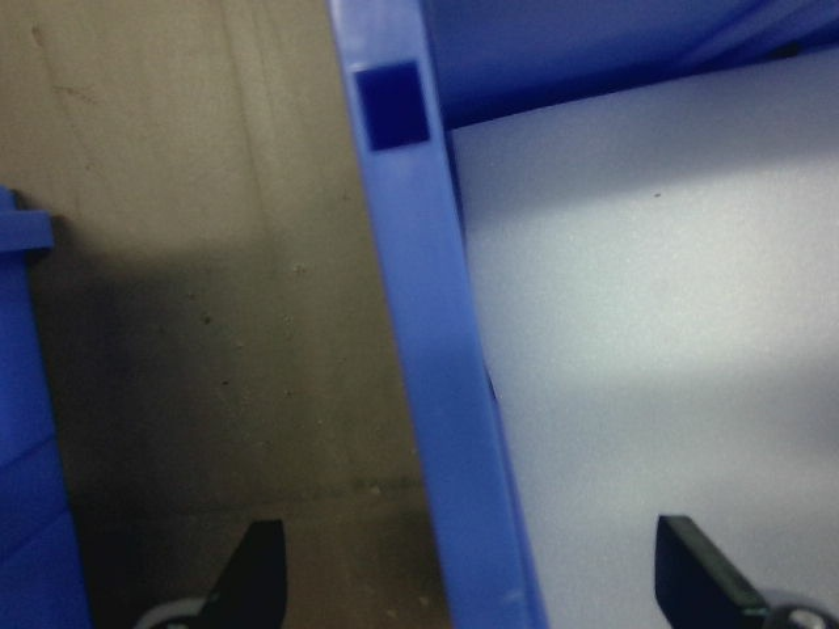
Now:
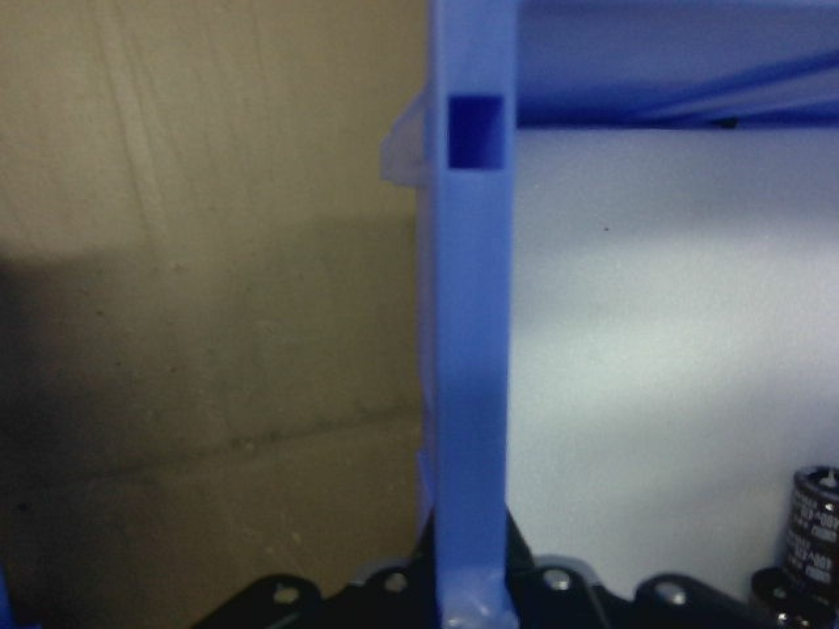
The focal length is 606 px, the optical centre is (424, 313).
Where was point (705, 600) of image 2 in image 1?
on the gripper
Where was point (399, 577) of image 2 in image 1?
on the gripper
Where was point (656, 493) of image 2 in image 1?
out of view
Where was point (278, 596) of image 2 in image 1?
on the gripper
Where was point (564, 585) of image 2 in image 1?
on the gripper
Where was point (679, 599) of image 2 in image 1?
on the gripper
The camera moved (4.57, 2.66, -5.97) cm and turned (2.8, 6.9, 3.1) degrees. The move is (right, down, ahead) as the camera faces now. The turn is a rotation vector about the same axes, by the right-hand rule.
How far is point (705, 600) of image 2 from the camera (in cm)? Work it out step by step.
Same point in image 1: it moves with the camera, so can't triangulate
Estimated depth ≈ 10.2 cm
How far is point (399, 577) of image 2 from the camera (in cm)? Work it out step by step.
Same point in image 1: it moves with the camera, so can't triangulate
Estimated depth ≈ 11.3 cm
